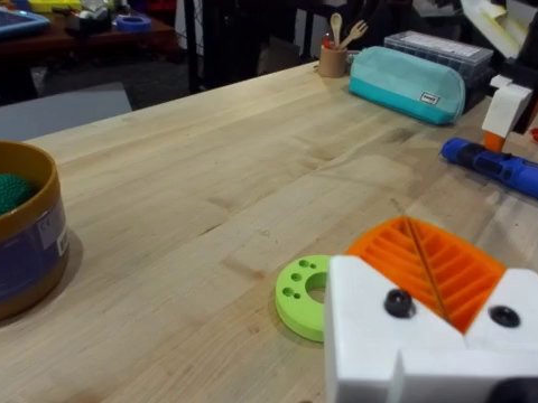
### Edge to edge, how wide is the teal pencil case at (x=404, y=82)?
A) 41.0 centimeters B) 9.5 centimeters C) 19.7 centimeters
B

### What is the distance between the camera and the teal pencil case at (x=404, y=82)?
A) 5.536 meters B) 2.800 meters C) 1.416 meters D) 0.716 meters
D

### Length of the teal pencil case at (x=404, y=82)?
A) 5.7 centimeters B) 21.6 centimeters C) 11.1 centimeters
B

